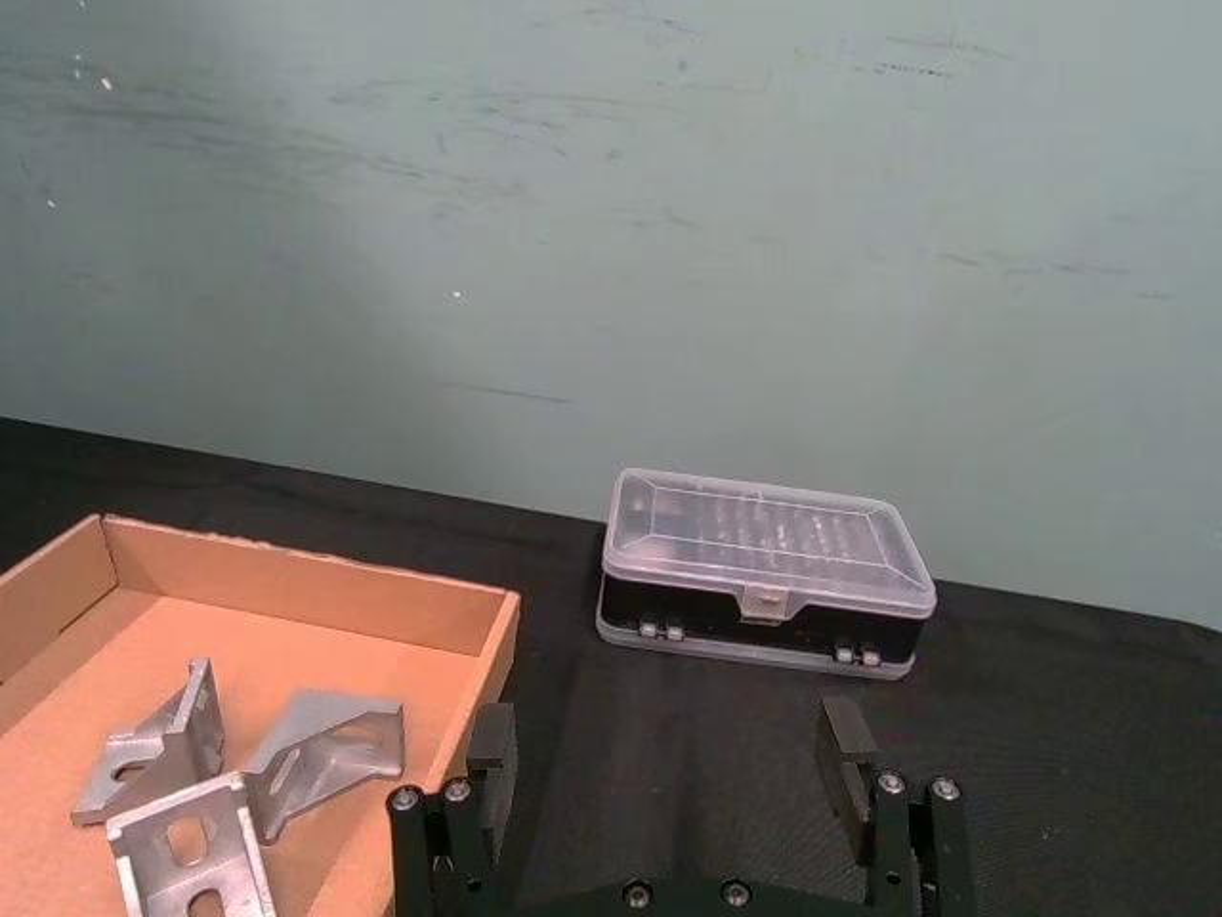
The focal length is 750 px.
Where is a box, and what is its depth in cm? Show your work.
Position in the image: (745, 572)
Edge pixels: (603, 553), (934, 596)
Size in the image = √((934 - 603)² + (596 - 553)²) = 334 px
True size ≈ 15.5 cm
Depth = focal length · true size / size in the image = 750 · 15.5 / 334 = 34.8 cm
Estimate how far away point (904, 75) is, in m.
0.55
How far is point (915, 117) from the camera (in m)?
0.56
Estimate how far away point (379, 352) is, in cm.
72.7
